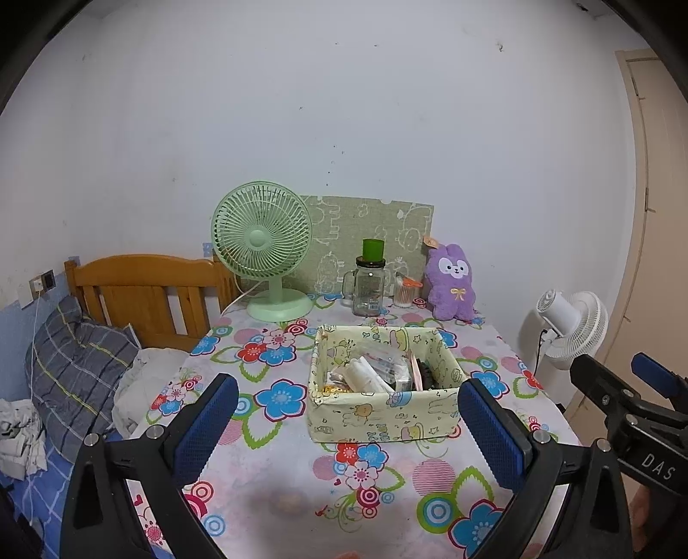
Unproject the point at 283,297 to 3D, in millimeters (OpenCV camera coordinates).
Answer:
(-169, -10, 697)

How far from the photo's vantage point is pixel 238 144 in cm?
61.1

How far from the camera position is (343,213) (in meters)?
0.71

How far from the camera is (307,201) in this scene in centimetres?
69.2

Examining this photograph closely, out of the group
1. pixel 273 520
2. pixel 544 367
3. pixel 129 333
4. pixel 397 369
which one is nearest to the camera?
pixel 273 520

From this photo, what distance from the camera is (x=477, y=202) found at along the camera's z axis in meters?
0.69

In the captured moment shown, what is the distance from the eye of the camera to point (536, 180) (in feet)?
2.10

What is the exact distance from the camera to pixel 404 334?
0.42 meters

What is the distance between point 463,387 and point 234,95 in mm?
857

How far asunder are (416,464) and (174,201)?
2.967 feet

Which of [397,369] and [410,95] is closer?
[397,369]

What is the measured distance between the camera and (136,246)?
70.8 cm

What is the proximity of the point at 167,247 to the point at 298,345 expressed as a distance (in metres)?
0.59

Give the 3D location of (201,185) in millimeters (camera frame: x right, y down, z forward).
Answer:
(-434, -344, 652)

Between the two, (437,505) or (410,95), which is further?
(410,95)

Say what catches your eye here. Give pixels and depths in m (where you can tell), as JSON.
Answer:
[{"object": "green patterned board", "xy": [370, 232]}, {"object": "pale yellow cartoon-print fabric box", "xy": [383, 413], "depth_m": 0.288}, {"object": "wooden bed headboard", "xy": [141, 288], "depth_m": 0.745}, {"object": "small cotton-swab pot", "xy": [404, 293], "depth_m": 0.710}, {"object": "green desk fan", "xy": [262, 245], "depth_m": 0.503}, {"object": "purple plush bunny", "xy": [452, 284], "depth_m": 0.656}]

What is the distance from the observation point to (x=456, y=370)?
0.33 metres

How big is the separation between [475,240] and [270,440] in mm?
752
